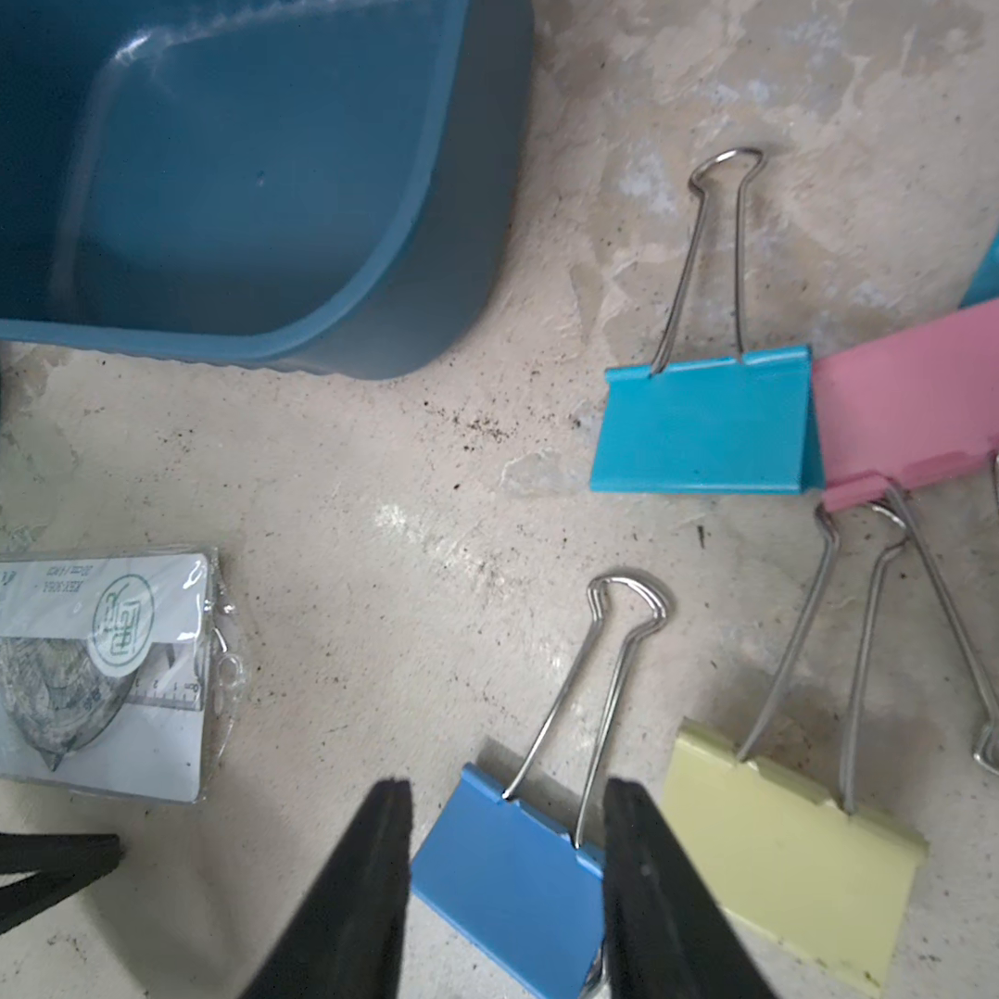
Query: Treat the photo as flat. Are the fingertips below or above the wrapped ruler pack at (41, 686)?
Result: below
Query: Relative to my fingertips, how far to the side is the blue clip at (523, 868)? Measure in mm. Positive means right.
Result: 4
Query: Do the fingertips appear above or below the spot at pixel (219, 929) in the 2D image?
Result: above
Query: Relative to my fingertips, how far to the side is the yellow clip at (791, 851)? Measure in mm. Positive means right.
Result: 61
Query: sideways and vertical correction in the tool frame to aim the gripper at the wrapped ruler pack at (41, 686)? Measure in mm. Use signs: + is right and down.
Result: (-198, 107)
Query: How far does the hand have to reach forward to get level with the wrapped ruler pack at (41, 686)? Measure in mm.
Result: 133
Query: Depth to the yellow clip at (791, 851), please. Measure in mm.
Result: 135
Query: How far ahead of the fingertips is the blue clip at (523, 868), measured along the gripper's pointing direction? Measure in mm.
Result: 41
